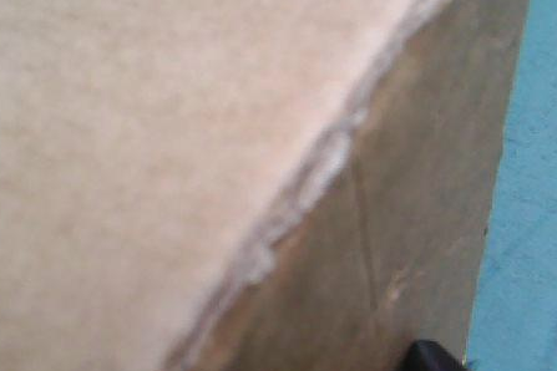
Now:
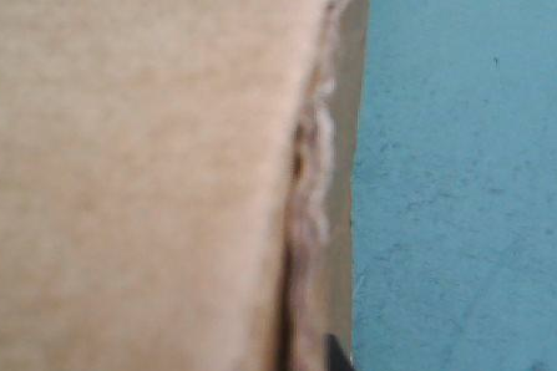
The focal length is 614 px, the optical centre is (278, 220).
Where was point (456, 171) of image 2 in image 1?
[525, 118]
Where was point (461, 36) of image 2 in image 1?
out of view
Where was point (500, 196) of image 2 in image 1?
out of view
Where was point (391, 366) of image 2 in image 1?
hidden
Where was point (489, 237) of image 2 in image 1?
[546, 184]
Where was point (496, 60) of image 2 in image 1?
out of view
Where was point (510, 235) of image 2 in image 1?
out of view
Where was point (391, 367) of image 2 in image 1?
hidden
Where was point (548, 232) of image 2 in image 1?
out of view
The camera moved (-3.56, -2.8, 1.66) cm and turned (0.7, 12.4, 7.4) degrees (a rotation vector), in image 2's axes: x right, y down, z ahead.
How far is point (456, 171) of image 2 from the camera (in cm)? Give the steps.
Match in image 1: (525, 118)
Lens distortion: small
Without the rotation = (525, 118) rotated by (-0.7, -12.4, -7.4) degrees = (367, 110)
Shift in x = 367 - 456 = -89 px
Pixels from centre = 367 - 278 = 89 px
Depth = (focal length · move right - pixels from centre · move ahead) / shift = (614 · (-3.56) - 89 · 1.66) / (-89) = (-2185.84 - 147.74) / (-89) = -2333.58 / (-89) = 26.2 cm
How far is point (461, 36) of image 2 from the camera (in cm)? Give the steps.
Match in image 1: out of view, so can't triangulate
Estimated depth ≈ 29.1 cm
